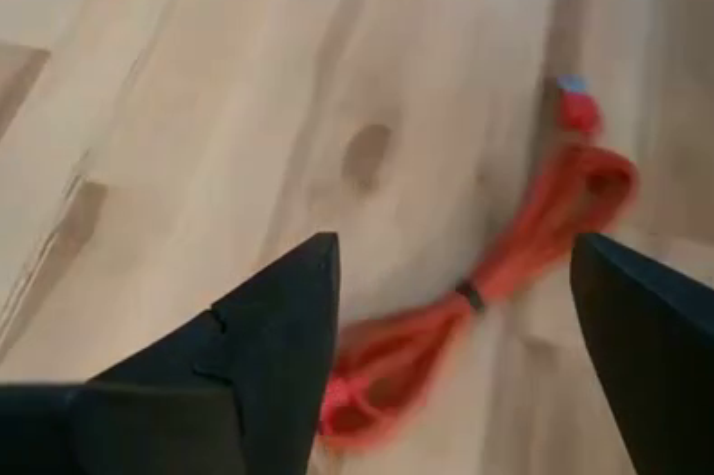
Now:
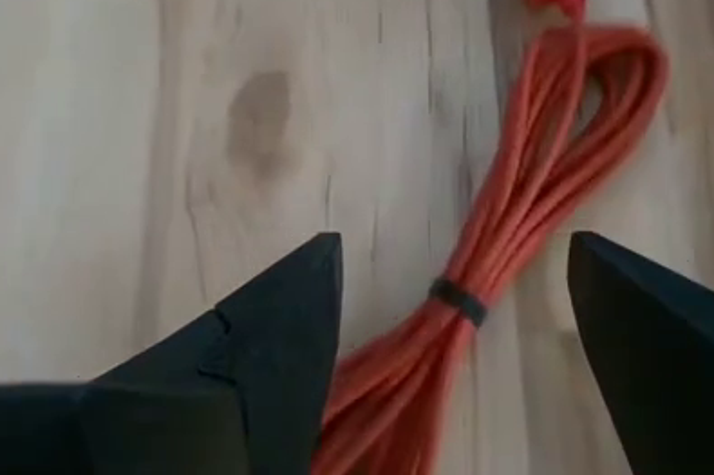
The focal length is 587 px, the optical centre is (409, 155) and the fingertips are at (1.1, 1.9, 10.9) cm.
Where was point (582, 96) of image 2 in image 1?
[580, 195]
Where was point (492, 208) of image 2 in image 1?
[505, 247]
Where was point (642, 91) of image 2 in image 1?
[620, 201]
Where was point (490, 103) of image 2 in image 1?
[518, 185]
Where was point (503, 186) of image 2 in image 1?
[515, 237]
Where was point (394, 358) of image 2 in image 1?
[421, 321]
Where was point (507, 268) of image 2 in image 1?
[506, 284]
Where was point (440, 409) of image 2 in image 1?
[441, 365]
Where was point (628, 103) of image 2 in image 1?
[609, 207]
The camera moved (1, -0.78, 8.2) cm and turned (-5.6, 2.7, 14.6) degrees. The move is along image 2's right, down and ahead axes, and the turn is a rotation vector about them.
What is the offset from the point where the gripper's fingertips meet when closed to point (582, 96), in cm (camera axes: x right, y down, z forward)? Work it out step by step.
Match in image 1: (580, 195)
Lens distortion: small
With the camera's turn undone = (580, 195) rotated by (5.6, -2.7, -14.6) degrees = (548, 98)
Shift in x = 548 - 582 = -34 px
Pixels from centre = 548 - 409 = 139 px
Depth = (focal length * move right - pixels from centre * move ahead) / shift = (587 * 1 - 139 * 8.2) / (-34) = (587 - 1139.8) / (-34) = -552.8 / (-34) = 16.3 cm
Right of the camera = (x - centre x) * depth / focal length = (582 - 409) * 16.3 / 587 = 4.8 cm
Down from the camera = (y - centre y) * depth / focal length = (96 - 155) * 16.3 / 587 = -1.6 cm
Offset = (right, down, depth) - fingertips = (4.8, -1.6, 16.3) - (1.1, 1.9, 10.9) = (3.7, -3.5, 5.4) cm
Would closing now pinch that exact spot? no
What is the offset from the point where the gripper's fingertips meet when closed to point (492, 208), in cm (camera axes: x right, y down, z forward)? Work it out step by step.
Match in image 1: (505, 247)
Lens distortion: small
With the camera's turn undone = (505, 247) rotated by (5.6, -2.7, -14.6) degrees = (489, 166)
Shift in y = 166 - 208 = -42 px
Pixels from centre = 166 - 155 = 11 px
Depth = (focal length * move down - pixels from centre * move ahead) / shift = (587 * (-0.78) - 11 * 8.2) / (-42) = (-457.86 - 90.2) / (-42) = -548.06 / (-42) = 13.0 cm
Right of the camera = (x - centre x) * depth / focal length = (492 - 409) * 13.0 / 587 = 1.8 cm
Down from the camera = (y - centre y) * depth / focal length = (208 - 155) * 13.0 / 587 = 1.2 cm
Offset = (right, down, depth) - fingertips = (1.8, 1.2, 13.0) - (1.1, 1.9, 10.9) = (0.7, -0.7, 2.1) cm
Would closing now pinch that exact spot? no
